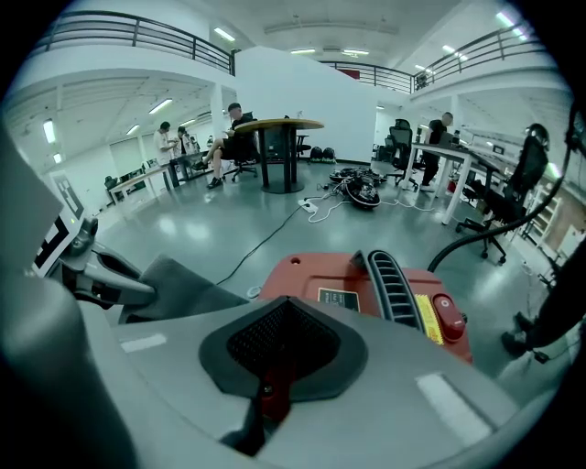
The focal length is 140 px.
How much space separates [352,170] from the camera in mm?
1945

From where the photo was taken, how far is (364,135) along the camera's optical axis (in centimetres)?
286.7

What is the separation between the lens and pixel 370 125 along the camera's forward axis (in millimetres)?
2709

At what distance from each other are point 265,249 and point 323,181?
4.783 feet

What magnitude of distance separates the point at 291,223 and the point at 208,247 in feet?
1.924

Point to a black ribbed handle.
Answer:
(388, 285)

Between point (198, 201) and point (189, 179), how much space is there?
1.705 metres

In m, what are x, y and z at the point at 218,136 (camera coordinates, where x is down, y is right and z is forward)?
(-2.396, -1.894, 2.906)

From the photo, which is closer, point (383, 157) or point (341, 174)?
point (341, 174)

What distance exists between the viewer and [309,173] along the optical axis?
89.70 inches

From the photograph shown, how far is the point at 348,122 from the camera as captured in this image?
109.20 inches

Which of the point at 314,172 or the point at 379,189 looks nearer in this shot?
the point at 379,189

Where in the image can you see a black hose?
[476,237]

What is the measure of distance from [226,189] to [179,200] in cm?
67.8

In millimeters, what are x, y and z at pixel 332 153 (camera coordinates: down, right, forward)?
(-1877, 1006, 3099)

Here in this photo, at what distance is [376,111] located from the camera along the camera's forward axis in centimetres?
245.9

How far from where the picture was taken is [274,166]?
2931 millimetres

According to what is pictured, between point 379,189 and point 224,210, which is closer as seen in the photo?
point 224,210

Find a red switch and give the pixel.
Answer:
(447, 316)

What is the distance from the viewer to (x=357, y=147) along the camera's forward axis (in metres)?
3.077
